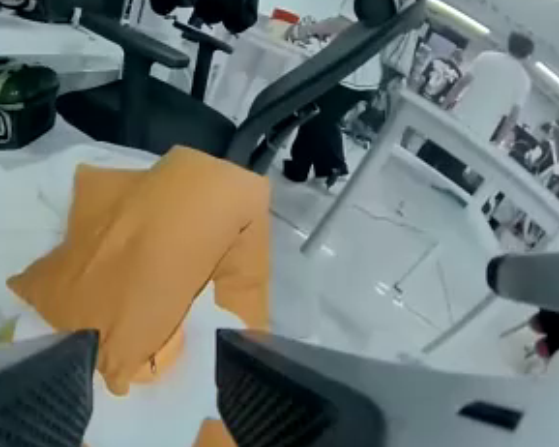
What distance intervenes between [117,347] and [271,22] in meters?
2.038

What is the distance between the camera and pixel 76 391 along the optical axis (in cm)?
7.2

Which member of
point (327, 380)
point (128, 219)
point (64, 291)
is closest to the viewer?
point (327, 380)

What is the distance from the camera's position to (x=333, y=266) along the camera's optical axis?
151.2 centimetres

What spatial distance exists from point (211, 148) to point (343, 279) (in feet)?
3.169

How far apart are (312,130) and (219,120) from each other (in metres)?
1.041

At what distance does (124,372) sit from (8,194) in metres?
0.473

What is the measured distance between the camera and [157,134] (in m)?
0.677

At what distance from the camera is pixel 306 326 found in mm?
649

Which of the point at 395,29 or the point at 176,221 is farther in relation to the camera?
the point at 395,29

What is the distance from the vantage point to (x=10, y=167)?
43.1cm

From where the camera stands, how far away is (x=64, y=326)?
0.799 ft

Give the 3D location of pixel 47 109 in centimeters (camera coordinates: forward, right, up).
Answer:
(75.6, -79.6, 41.0)

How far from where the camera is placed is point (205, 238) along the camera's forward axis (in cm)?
36.4

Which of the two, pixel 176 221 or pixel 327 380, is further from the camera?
pixel 176 221

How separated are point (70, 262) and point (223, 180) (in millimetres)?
241

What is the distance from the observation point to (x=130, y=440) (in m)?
0.283

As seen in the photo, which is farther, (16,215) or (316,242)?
(316,242)

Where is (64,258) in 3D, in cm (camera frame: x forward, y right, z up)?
(27.0, -23.6, -4.7)

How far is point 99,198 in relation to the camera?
448 millimetres

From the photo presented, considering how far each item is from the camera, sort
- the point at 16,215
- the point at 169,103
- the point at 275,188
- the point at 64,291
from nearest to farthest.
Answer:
the point at 64,291
the point at 16,215
the point at 169,103
the point at 275,188

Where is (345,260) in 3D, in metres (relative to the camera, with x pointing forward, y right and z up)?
(1.601, 0.340, -0.188)

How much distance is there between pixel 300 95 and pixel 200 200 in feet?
1.091
